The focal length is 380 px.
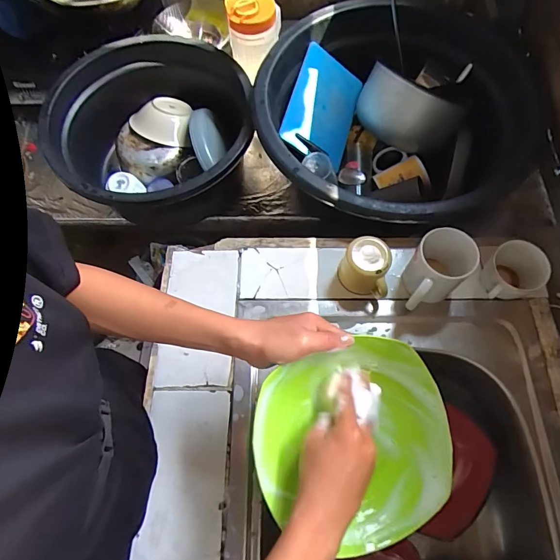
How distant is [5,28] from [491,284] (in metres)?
1.22

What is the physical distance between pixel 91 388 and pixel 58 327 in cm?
6.0

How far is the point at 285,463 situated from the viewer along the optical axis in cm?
41.5

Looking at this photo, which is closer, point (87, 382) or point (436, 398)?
point (87, 382)

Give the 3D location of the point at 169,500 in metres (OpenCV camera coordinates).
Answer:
(-0.149, 0.295, 0.513)

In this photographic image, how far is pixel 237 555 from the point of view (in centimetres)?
47.3

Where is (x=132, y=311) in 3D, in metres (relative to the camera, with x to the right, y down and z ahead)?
(-0.159, 0.034, 0.413)

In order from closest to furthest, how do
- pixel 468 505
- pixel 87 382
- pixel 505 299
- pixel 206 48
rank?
pixel 87 382 < pixel 468 505 < pixel 505 299 < pixel 206 48

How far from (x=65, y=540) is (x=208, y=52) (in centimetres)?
86.7

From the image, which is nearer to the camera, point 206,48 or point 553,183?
point 553,183

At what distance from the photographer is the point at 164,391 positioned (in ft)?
1.87

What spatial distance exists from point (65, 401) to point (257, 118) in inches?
23.40

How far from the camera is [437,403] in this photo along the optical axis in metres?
0.44

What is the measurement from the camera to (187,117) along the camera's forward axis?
87.9cm

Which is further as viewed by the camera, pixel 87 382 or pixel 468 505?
pixel 468 505

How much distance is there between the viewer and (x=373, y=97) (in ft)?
2.50

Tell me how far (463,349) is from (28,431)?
550 mm

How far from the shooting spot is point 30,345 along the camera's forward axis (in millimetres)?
290

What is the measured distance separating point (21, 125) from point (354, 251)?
0.95m

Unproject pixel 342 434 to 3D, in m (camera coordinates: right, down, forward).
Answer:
(0.060, 0.148, 0.367)

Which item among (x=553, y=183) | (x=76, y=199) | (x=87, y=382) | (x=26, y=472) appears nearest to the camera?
(x=26, y=472)

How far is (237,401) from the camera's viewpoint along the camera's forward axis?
55.7cm

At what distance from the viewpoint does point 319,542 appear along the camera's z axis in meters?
0.32
